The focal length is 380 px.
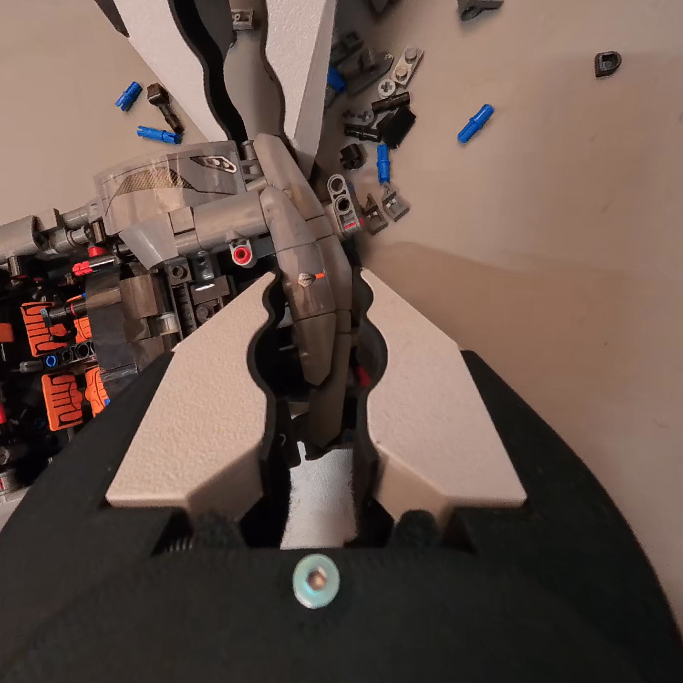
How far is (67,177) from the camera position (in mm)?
195

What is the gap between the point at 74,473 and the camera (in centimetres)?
6.5

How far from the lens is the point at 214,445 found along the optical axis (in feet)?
0.234

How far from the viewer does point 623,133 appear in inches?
5.79

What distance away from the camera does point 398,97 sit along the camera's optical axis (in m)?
0.157

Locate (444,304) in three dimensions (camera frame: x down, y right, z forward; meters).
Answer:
(-0.016, 0.042, 0.162)

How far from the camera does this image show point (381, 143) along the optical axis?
0.536ft

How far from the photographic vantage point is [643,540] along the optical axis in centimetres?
15.2

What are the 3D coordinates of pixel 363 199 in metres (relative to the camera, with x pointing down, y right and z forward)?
(-0.063, 0.009, 0.167)

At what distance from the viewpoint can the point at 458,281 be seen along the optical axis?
160 mm

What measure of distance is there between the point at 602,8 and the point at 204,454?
210 millimetres

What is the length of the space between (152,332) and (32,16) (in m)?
0.217

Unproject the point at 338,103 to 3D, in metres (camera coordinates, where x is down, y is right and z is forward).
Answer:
(-0.108, -0.002, 0.167)

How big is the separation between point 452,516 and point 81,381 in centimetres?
16.9

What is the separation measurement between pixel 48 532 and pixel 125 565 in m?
0.015

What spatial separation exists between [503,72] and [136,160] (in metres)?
0.150

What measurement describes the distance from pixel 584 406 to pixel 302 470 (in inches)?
4.57

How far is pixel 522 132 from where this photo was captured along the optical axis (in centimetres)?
15.4
